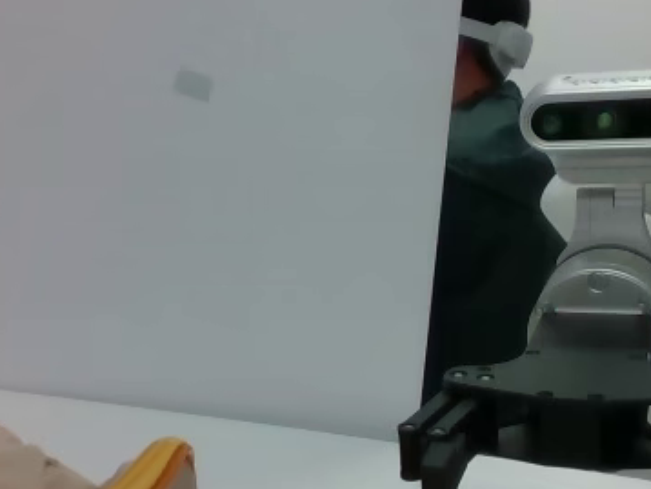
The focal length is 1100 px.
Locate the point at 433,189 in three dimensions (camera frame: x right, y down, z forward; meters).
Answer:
(0.085, -0.043, 0.880)

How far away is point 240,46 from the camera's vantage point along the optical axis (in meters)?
0.892

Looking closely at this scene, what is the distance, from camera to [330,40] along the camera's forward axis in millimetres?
881

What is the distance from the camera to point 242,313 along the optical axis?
0.907m

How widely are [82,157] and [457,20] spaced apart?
1.062ft

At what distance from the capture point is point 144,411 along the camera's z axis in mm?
907

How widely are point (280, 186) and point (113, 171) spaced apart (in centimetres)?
14.2

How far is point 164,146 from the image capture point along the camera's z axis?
35.76 inches

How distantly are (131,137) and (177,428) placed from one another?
9.55 inches

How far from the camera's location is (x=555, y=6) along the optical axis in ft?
5.667

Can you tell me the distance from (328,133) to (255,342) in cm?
18.1

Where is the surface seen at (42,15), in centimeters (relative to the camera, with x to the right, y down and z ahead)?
(-23.3, -18.9, 91.6)

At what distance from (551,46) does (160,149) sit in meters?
0.984

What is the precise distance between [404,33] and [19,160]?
337 mm

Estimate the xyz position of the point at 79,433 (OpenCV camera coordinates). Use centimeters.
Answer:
(-18.5, 14.2, 82.4)

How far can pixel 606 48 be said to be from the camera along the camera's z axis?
1724 mm

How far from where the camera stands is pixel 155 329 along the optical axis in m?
0.920

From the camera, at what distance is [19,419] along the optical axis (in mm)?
851
